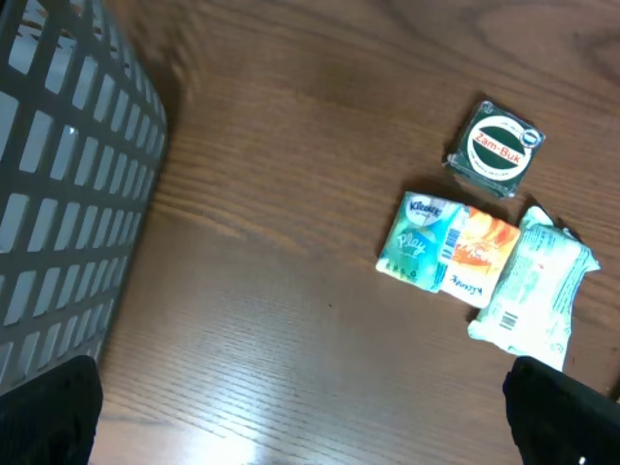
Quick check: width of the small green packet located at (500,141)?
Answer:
About 0.063 meters
